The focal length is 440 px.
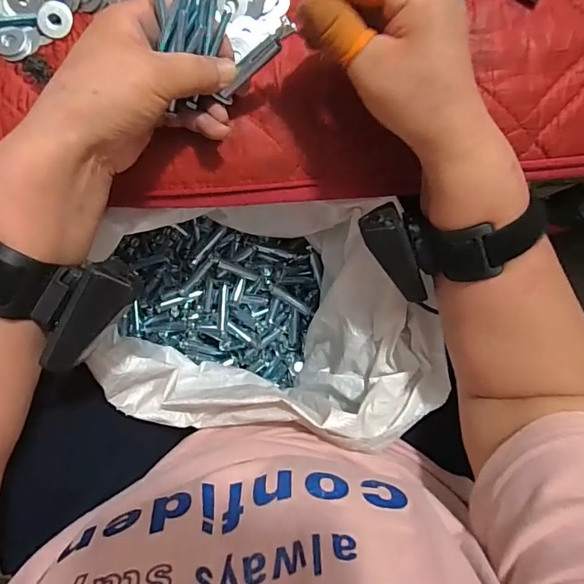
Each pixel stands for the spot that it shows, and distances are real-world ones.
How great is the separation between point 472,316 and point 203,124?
0.214 m

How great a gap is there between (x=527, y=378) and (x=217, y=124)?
25.5cm

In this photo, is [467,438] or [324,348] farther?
[324,348]

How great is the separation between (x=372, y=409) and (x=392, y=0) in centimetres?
29.0

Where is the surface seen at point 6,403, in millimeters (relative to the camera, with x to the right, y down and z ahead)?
(-164, 63, 255)

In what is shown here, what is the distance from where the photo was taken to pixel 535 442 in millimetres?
266

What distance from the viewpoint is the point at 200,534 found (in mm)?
248

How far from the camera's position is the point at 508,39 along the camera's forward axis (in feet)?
0.984

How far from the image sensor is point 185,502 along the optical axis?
26.1 centimetres

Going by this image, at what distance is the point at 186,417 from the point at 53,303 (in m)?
0.185

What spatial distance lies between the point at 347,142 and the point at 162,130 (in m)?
0.132

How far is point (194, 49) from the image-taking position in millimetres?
253

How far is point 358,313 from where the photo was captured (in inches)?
16.13

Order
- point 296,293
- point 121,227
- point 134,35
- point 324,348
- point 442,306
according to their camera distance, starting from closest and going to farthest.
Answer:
point 134,35
point 442,306
point 121,227
point 324,348
point 296,293

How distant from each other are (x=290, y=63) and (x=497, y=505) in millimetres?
302

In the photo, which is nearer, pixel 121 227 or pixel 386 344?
pixel 121 227

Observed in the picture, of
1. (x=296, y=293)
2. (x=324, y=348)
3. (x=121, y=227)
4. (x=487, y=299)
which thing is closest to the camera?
(x=487, y=299)

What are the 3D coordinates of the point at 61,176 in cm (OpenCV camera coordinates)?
(-12.5, -6.3, 22.9)

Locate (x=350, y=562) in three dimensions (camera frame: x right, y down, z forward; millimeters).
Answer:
(26, 124, 220)

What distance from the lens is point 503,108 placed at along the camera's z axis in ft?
1.022

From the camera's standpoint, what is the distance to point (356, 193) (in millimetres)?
342

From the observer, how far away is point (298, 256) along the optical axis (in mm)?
508
